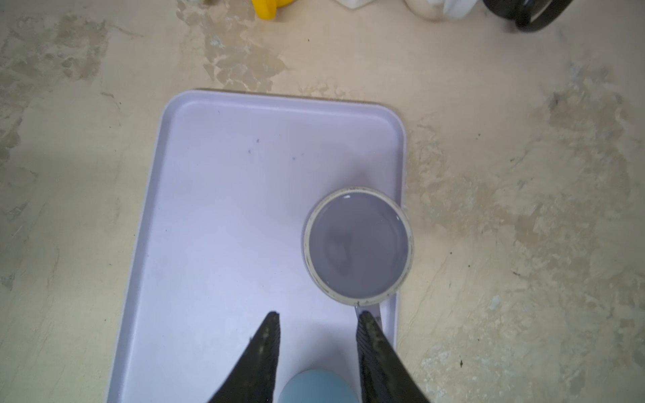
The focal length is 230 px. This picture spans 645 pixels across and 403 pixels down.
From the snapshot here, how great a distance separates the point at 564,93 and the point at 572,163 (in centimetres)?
7.6

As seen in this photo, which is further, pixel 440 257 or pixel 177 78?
pixel 177 78

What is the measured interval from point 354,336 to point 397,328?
0.044 metres

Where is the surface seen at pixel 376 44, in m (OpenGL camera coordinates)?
(0.068, 0.170, -0.268)

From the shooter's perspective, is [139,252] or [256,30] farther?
[256,30]

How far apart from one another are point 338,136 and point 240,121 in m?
0.113

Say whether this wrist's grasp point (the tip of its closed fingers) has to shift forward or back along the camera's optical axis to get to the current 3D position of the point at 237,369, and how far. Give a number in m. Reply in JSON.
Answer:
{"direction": "back", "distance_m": 0.029}

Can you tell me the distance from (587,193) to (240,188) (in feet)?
1.211

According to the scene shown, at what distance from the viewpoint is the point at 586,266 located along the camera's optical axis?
0.228 metres

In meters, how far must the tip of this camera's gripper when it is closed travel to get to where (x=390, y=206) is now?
0.090

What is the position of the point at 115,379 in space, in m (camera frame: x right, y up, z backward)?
(-0.198, -0.165, -0.220)

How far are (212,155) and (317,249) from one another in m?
0.173

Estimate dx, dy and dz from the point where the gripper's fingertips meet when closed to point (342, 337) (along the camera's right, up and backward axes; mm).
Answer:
(25, -78, -131)

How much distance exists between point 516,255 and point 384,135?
178 millimetres

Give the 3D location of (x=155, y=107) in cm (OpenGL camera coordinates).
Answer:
(-19.4, 10.1, -26.9)

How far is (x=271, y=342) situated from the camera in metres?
0.078

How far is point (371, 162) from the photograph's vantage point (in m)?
0.246

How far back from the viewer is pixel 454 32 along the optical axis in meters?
0.267

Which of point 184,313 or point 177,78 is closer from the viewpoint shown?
point 184,313

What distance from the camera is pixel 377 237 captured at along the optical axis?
15.5 cm

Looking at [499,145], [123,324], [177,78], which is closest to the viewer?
[123,324]

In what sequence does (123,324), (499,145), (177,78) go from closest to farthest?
1. (123,324)
2. (499,145)
3. (177,78)

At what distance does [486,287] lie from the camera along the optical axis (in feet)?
0.751

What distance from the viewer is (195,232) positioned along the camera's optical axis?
0.244 m

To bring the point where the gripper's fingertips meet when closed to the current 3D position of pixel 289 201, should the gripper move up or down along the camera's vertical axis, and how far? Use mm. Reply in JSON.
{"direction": "up", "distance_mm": 47}

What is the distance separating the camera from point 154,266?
24.1cm

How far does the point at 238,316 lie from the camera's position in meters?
0.232
